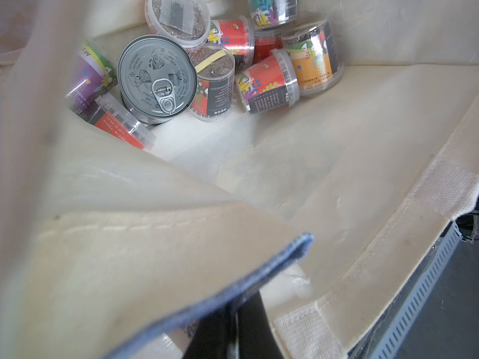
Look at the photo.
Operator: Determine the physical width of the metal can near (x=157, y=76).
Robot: Around 2.9in, I'd say.
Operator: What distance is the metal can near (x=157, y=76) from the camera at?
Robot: It's about 8.2in away.
